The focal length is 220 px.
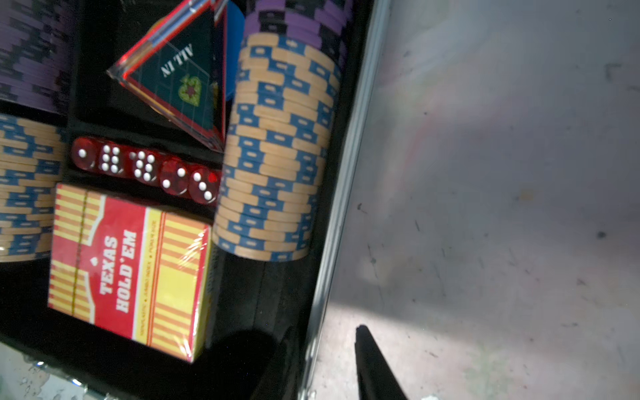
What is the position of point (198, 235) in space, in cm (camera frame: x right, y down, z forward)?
(-5.6, 1.4, 10.5)

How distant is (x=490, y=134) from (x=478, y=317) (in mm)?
80

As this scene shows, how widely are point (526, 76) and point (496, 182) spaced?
44 millimetres

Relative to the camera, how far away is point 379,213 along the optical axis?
0.112 m

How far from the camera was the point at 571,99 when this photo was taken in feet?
0.311

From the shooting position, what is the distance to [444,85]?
0.340 ft

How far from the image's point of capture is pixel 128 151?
0.118 meters

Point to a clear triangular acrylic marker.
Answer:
(173, 79)

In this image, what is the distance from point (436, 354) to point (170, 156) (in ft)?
0.542

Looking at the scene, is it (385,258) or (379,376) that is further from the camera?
(385,258)

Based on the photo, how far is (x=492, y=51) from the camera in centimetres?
9.9

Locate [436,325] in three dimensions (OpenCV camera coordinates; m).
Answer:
(0.058, 0.056, 0.110)

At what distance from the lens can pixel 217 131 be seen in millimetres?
111

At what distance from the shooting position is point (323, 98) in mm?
85

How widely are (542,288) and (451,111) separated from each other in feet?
0.280

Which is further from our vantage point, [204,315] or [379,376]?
[204,315]

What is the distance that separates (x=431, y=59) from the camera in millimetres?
104

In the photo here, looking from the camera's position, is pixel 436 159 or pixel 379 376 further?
pixel 436 159
